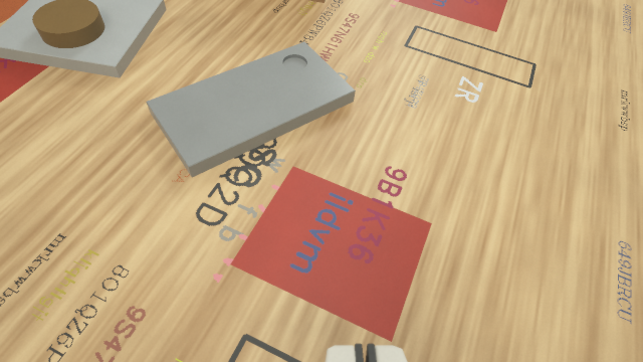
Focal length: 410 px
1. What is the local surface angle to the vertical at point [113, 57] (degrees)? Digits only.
89
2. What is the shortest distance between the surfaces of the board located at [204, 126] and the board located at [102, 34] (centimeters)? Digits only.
4.4
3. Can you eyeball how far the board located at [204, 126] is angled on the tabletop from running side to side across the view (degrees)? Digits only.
36
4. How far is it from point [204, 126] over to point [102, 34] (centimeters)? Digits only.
12.5
